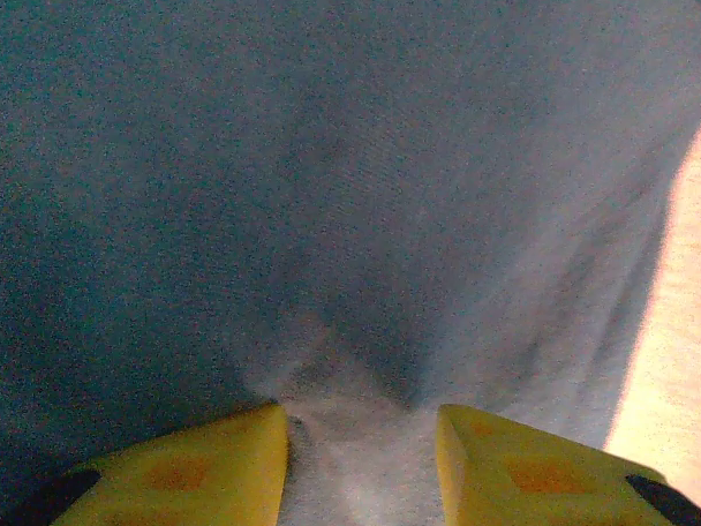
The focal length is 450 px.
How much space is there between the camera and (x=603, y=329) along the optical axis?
15.9 cm

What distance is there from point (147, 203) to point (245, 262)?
1.9 cm

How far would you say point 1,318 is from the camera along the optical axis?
64 millimetres

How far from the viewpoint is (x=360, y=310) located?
9.7 centimetres

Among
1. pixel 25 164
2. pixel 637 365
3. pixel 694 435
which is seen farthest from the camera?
pixel 694 435

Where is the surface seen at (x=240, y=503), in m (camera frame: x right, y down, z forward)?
(-0.015, 0.034, 0.062)

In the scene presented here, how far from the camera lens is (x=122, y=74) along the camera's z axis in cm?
6.5

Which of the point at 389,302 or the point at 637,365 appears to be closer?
the point at 389,302

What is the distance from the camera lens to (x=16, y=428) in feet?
0.218

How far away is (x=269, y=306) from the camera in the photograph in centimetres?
8.5

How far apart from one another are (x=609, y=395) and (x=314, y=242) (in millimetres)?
147

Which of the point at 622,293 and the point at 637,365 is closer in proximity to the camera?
the point at 622,293

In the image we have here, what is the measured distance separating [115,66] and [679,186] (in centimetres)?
18.9

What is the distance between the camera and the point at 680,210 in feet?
0.569

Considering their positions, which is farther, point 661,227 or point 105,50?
point 661,227

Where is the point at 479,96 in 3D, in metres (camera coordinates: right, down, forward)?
(0.029, -0.037, 0.100)

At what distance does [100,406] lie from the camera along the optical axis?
7.3cm

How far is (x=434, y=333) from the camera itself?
0.364ft

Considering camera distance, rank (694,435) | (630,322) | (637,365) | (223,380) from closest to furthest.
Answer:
(223,380)
(630,322)
(637,365)
(694,435)

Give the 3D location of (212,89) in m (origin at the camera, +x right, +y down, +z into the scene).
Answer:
(-0.022, -0.028, 0.072)

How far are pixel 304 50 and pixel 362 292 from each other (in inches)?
1.90

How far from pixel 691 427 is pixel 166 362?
0.296 metres

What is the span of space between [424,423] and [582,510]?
0.208 feet
